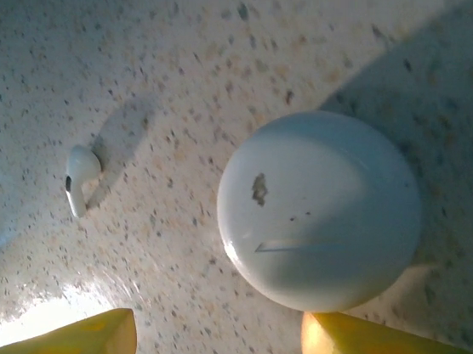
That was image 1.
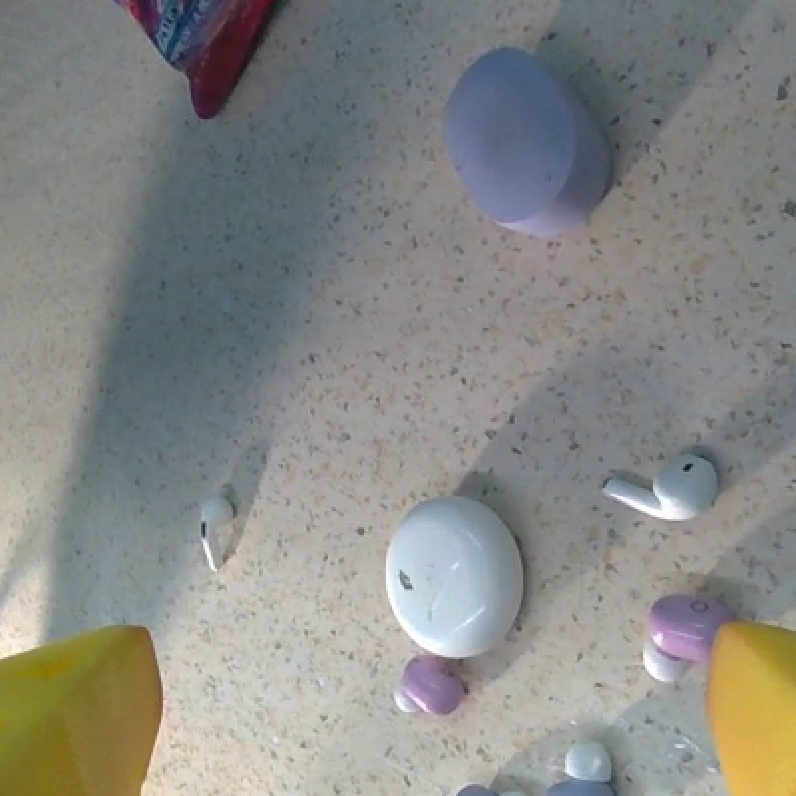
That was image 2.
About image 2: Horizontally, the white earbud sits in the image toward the right.
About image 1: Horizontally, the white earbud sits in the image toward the left.
